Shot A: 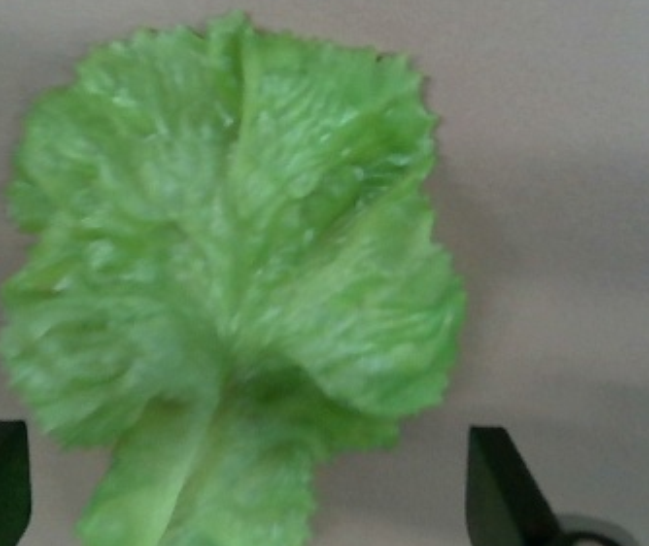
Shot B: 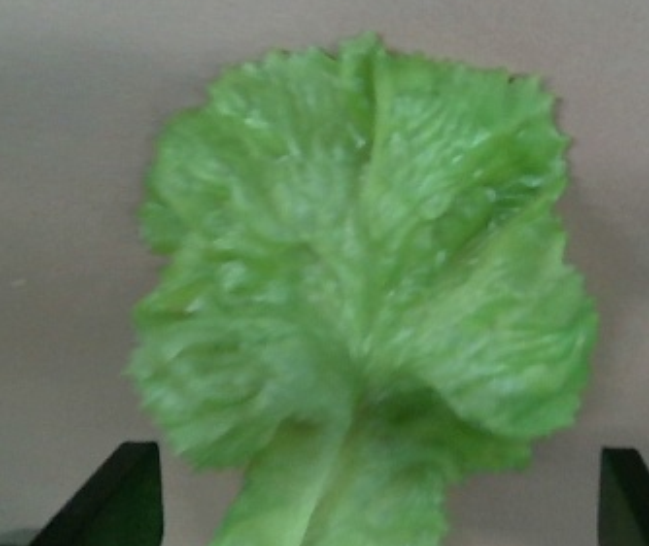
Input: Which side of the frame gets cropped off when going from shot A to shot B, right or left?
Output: right
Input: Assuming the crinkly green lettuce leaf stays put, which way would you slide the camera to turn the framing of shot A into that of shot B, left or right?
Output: left
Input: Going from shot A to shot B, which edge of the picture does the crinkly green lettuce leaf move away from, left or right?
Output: left
